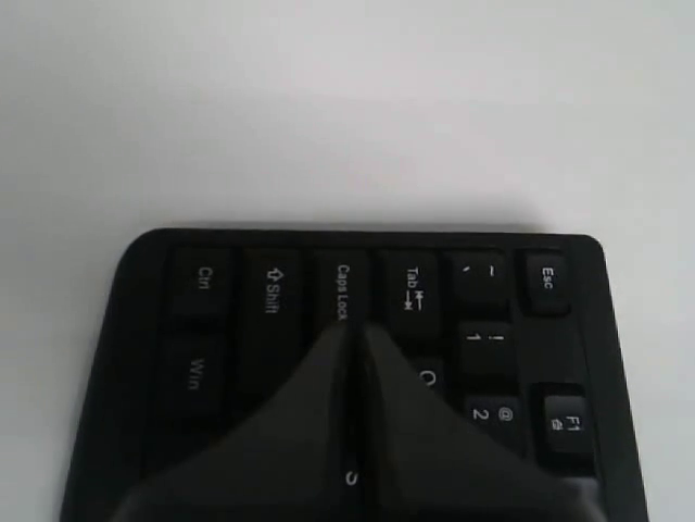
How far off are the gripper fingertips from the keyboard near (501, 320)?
Roughly 4.9 cm.
